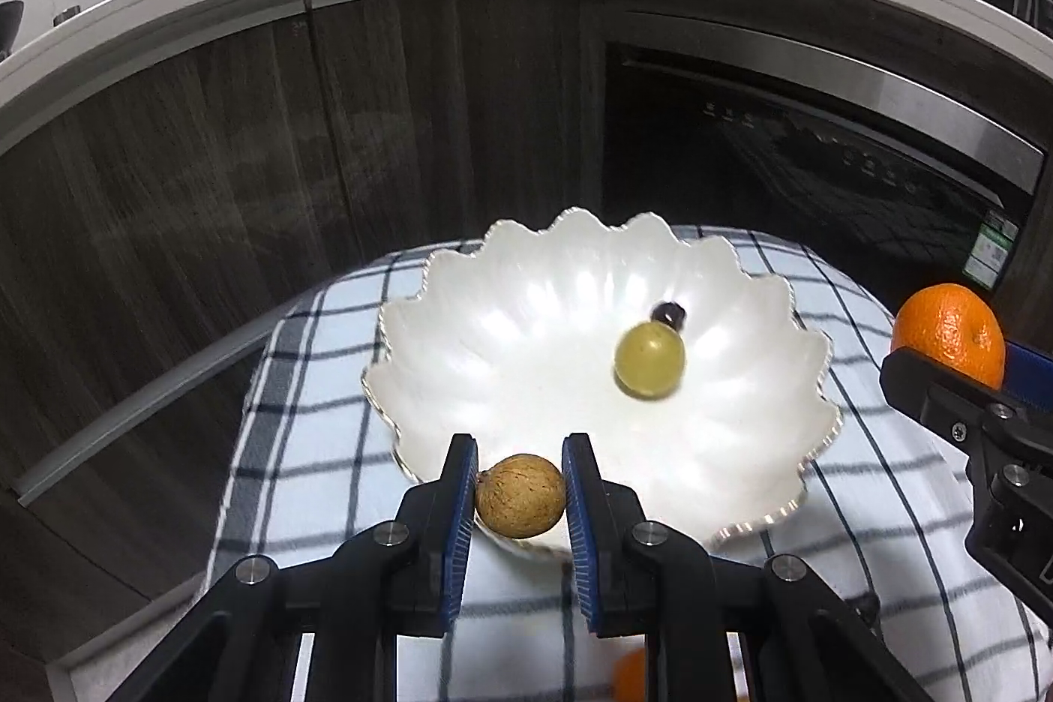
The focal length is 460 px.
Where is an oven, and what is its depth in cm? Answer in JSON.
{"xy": [862, 142], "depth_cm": 37.1}
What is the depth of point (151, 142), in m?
0.296
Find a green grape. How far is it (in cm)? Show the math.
Pixel: (649, 361)
Edge pixels: (650, 321), (650, 397)
Apparent size = 397 - 321 = 76 px
Real size ≈ 5.0 cm
Distance = focal length × real size / apparent size = 460 × 5.0 / 76 = 30.3 cm
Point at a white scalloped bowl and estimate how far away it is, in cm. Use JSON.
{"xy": [524, 346], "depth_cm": 34.7}
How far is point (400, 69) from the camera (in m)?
0.439
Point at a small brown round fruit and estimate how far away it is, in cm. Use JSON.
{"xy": [522, 496], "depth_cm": 10.1}
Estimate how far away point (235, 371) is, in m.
0.471
